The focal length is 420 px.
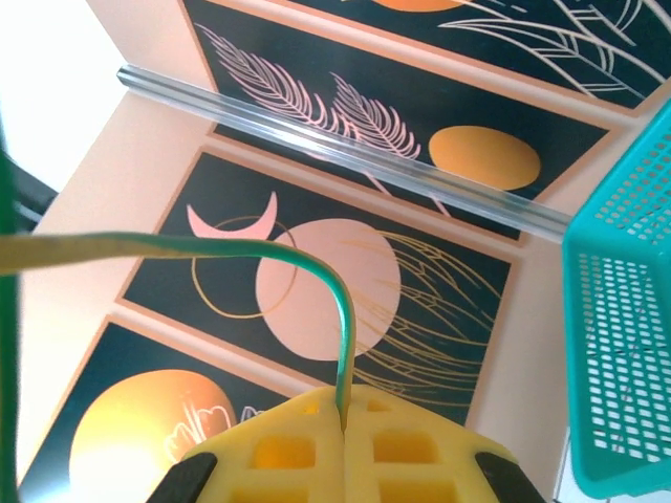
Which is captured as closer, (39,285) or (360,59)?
(360,59)

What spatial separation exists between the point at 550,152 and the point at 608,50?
18.2 centimetres

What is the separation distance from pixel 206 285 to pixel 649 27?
0.672 m

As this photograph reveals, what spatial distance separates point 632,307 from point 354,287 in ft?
1.303

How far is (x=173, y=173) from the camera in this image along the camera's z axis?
2.554 ft

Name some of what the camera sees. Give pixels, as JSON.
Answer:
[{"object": "green-yellow cable", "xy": [347, 325]}]

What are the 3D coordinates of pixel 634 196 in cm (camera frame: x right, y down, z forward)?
(35.4, -7.0, 48.5)

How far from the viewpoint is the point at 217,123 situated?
80.8cm

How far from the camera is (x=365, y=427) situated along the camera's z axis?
71mm

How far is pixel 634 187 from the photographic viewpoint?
478mm

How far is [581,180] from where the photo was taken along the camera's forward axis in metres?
0.622

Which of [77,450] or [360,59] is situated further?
[77,450]

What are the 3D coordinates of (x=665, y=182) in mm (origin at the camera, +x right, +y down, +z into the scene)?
(371, -82, 461)

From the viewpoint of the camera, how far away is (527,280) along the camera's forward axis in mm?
718

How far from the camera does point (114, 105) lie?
0.878 meters

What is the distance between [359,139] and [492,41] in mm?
320

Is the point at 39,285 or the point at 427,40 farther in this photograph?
the point at 39,285

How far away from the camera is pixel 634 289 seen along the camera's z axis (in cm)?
47.8
